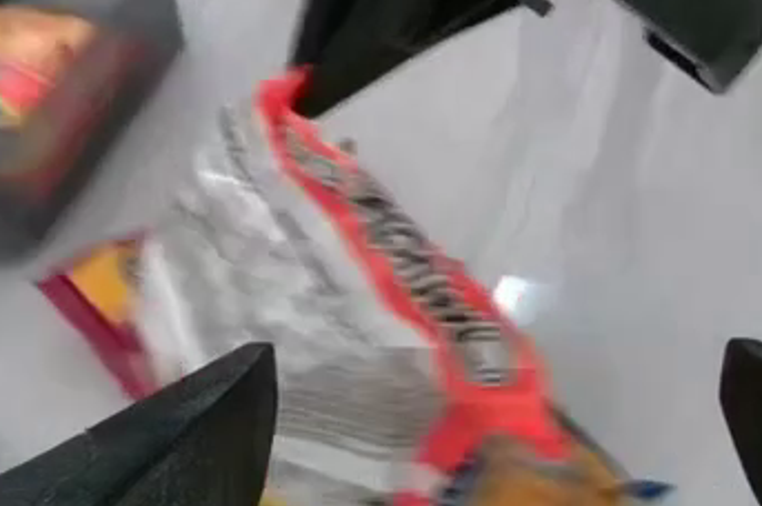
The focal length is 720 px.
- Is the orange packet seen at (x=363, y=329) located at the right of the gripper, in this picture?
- No
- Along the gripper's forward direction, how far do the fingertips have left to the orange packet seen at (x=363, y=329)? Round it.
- ~0.05 m
